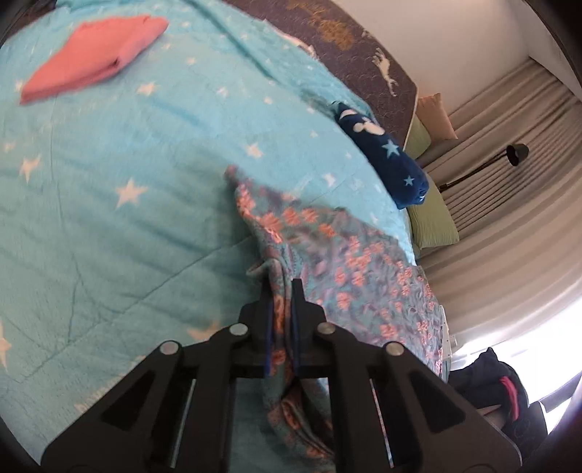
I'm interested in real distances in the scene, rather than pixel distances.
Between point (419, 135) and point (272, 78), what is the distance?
110.6 cm

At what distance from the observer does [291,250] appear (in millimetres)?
154

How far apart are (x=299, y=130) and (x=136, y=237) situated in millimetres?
270

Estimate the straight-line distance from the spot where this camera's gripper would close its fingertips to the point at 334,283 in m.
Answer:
0.064

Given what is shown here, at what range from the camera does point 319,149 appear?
315 mm

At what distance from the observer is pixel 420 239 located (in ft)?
3.183

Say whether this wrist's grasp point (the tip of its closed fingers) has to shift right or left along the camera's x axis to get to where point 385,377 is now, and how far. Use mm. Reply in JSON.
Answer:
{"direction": "right", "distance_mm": 34}

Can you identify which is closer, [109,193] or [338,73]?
[109,193]

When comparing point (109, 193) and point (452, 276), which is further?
point (452, 276)

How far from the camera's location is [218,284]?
12.3 cm

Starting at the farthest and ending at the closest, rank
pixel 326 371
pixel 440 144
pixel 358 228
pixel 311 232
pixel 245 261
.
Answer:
pixel 440 144 > pixel 358 228 > pixel 311 232 > pixel 245 261 > pixel 326 371

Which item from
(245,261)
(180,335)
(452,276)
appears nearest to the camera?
(180,335)

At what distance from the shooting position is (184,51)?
234 mm

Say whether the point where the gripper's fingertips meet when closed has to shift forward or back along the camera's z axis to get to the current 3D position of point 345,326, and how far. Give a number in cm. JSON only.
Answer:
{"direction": "forward", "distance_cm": 3.6}

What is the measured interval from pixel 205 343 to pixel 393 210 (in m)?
0.496

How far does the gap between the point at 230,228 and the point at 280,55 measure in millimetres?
659

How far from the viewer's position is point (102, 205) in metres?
0.098

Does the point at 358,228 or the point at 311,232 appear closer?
the point at 311,232

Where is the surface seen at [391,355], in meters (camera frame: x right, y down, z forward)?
(0.036, 0.042, 0.060)

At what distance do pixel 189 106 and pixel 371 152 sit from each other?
46.3 cm

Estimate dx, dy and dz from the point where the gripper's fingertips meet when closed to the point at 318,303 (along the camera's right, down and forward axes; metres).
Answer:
(0.027, 0.019, 0.028)

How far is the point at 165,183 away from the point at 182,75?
17.3 centimetres

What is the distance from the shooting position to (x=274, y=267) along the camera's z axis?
0.112m

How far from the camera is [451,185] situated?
1.138 m

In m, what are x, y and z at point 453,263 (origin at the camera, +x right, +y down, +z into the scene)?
(1.015, 0.195, 1.038)

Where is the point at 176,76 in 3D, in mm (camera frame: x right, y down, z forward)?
(-123, -178, 192)

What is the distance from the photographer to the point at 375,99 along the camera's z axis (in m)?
0.873
